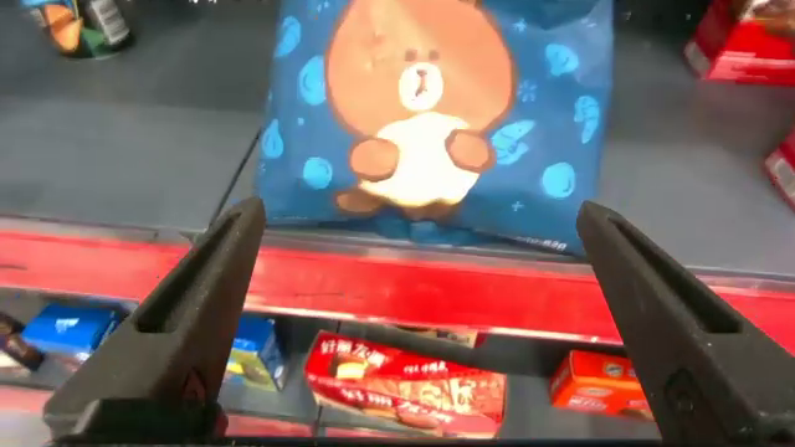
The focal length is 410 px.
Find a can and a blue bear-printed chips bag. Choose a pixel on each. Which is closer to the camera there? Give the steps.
Can: pixel (83, 24), depth ~ 35.3 cm
Blue bear-printed chips bag: pixel (437, 97), depth ~ 18.3 cm
Depths: 18.3 < 35.3
Answer: blue bear-printed chips bag
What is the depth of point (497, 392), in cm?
47.7
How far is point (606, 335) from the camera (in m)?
0.232
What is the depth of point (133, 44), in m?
0.392
